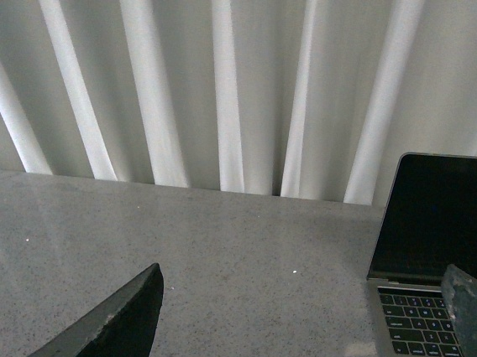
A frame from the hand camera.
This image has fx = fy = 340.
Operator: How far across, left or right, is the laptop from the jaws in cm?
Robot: right 23.4
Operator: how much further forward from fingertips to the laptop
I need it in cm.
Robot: 27.5
